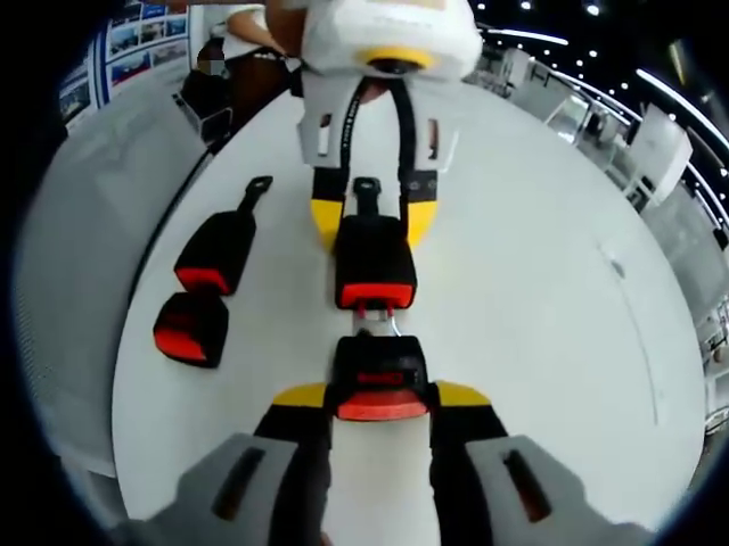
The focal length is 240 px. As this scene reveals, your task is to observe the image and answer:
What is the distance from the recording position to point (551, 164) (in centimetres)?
40.5

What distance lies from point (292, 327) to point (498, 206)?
0.256 metres

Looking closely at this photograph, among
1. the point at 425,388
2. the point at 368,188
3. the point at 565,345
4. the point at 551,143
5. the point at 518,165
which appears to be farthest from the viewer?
the point at 551,143

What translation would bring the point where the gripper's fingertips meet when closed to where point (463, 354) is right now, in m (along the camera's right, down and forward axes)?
(0.057, -0.010, 0.023)

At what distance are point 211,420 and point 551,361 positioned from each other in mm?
251

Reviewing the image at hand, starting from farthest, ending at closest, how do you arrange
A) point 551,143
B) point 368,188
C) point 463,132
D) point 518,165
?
point 551,143 → point 463,132 → point 518,165 → point 368,188

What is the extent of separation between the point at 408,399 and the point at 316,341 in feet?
0.229

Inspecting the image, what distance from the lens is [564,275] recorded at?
0.200m

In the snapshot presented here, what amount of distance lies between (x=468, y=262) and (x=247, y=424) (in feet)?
0.676

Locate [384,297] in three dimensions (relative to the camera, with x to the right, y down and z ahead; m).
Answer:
(0.007, 0.012, 0.148)

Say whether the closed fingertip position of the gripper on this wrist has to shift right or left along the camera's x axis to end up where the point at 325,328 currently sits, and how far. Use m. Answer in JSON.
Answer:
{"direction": "left", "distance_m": 0.035}

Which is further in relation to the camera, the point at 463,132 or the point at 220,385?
the point at 463,132

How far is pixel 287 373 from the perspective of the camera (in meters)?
0.133

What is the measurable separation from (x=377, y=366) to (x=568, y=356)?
6.78 inches

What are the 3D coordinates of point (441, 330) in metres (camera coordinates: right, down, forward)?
(0.047, 0.036, 0.158)

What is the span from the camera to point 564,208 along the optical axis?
0.284 metres

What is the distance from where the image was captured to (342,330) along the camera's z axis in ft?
0.499

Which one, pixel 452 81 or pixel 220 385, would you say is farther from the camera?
pixel 220 385

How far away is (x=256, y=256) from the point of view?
180 millimetres

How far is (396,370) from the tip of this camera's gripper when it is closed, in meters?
0.022

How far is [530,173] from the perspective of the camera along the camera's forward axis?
0.334 meters

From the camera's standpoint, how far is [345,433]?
115 mm

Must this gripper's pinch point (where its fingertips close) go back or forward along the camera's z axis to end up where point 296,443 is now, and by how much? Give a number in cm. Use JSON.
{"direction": "back", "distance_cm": 6.7}

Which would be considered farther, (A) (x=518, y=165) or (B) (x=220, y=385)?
(A) (x=518, y=165)

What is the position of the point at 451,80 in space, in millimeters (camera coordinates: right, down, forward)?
(44, -109, 94)

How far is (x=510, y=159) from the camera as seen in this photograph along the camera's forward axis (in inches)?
13.92

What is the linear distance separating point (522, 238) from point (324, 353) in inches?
8.95
